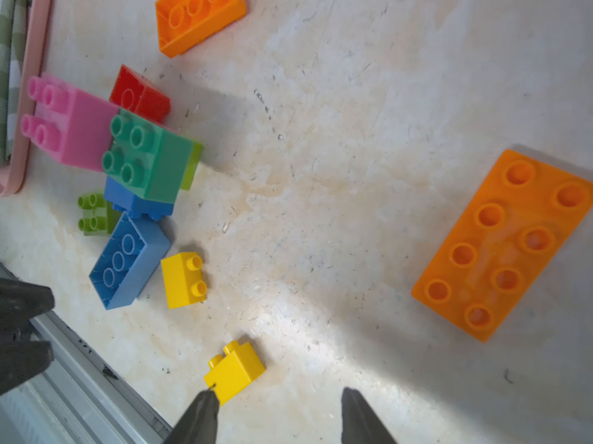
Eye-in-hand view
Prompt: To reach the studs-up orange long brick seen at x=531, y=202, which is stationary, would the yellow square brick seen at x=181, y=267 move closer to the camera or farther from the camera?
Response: closer

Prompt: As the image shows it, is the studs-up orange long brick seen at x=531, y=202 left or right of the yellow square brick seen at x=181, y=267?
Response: right

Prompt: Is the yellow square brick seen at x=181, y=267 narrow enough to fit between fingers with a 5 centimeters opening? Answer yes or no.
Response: yes

